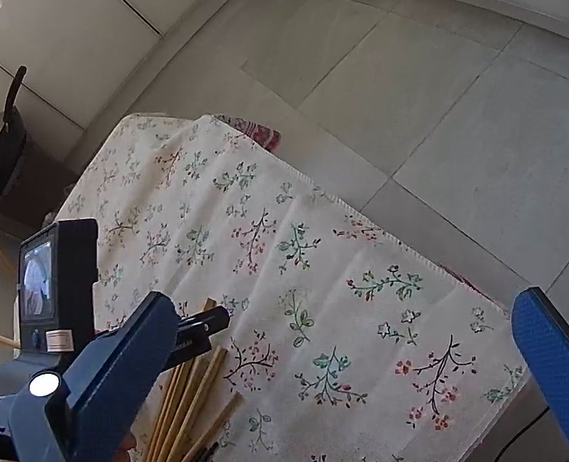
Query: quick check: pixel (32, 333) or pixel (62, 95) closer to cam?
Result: pixel (32, 333)
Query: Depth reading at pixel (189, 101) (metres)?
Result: 1.111 m
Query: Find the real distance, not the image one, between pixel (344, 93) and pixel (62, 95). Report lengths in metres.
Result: 0.944 m
